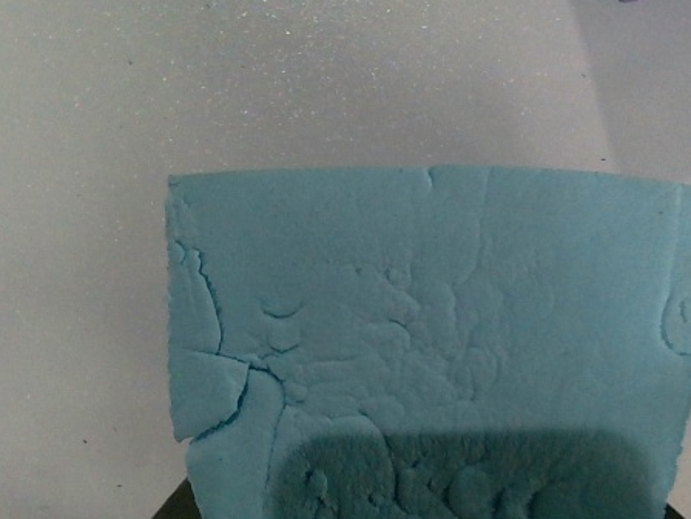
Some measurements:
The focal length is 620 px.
The direct distance between the surface at (366, 142) and the blue block at (432, 380) works out to 7.4 cm.
When the blue block at (432, 380) and the surface at (603, 91) are compared by distance to the camera, the closer is the blue block at (432, 380).
Given the surface at (321, 278) and the surface at (353, 5), the farther one from the lens is the surface at (353, 5).
